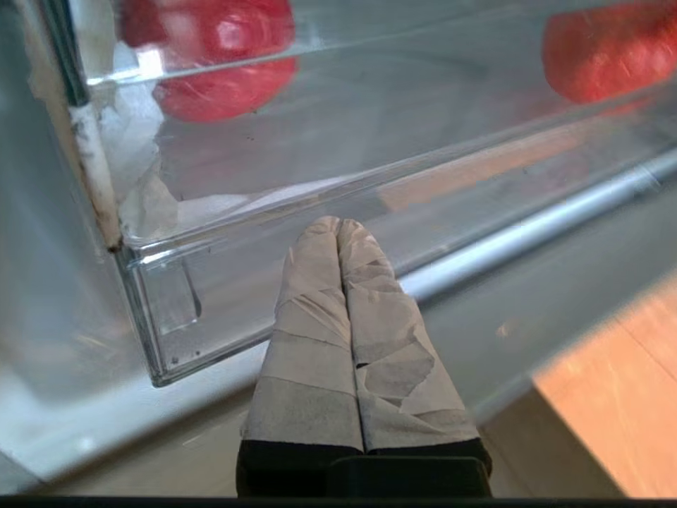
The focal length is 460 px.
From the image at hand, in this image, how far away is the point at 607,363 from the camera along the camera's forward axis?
1243 millimetres

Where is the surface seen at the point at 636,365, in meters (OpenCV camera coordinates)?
(0.766, 0.289, 1.257)

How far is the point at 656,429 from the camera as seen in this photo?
3.757 feet

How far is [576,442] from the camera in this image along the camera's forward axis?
1083 mm

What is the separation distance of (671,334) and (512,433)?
62.2cm

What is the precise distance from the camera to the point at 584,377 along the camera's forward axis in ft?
3.94

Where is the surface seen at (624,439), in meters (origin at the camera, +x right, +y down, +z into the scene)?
(0.654, 0.427, 1.112)

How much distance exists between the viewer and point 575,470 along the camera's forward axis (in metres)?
1.04

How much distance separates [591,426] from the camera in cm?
111.6

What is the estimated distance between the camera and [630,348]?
128.8 centimetres

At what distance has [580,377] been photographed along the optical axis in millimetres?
1198

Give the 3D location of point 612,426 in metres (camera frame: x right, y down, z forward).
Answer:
(0.636, 0.404, 1.127)

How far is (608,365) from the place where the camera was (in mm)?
1237
